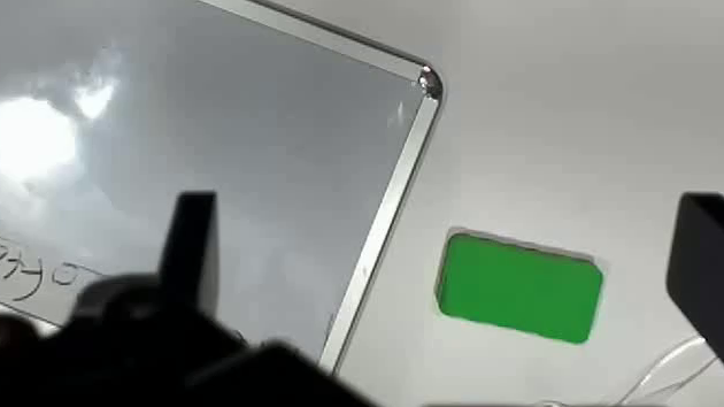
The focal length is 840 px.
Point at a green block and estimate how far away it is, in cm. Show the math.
Pixel: (520, 286)
Edges: (441, 269), (598, 304)
Apparent size = sqrt((598 - 441)^2 + (304 - 269)^2) = 161 px
Real size ≈ 10.7 cm
Distance = focal length * real size / apparent size = 840 * 10.7 / 161 = 55.8 cm
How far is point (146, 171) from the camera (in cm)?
59.7
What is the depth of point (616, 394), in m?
0.594
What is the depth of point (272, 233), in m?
0.595
